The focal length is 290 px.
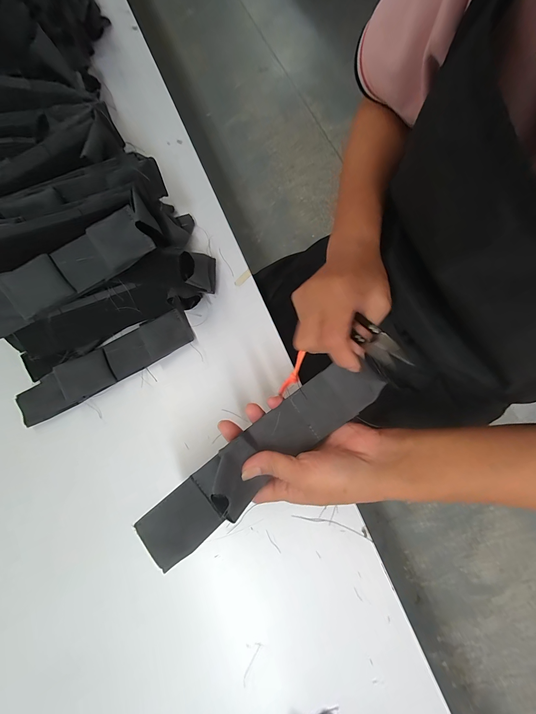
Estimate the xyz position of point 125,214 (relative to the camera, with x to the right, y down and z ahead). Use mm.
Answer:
(-145, -145, 297)

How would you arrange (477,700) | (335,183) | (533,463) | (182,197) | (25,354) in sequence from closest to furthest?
(533,463) → (25,354) → (182,197) → (477,700) → (335,183)

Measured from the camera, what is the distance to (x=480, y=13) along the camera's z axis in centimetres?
15.6

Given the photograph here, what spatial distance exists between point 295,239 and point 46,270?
1.143 meters

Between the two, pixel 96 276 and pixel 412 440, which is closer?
pixel 412 440

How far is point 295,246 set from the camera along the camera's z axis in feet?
4.249

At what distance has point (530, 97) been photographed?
0.490 feet

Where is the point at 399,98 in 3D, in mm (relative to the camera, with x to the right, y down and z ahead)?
(118, -231, 262)

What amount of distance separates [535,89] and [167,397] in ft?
1.205

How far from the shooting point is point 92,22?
0.471 m

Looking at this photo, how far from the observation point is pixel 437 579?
992 mm

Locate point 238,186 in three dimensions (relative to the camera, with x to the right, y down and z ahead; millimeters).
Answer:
(-137, -782, 1342)

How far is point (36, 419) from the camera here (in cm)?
32.0

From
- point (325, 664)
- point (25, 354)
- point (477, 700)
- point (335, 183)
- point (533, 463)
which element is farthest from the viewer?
point (335, 183)

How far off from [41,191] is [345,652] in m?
0.528

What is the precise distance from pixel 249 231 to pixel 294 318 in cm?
104.5

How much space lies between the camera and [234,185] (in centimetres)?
133.9

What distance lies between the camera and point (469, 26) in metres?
0.163

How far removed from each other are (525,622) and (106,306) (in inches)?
61.08

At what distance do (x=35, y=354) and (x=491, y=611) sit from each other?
1.481 meters

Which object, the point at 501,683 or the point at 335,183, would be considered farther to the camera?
the point at 335,183

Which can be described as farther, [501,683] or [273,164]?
[273,164]

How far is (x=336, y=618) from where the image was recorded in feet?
0.953
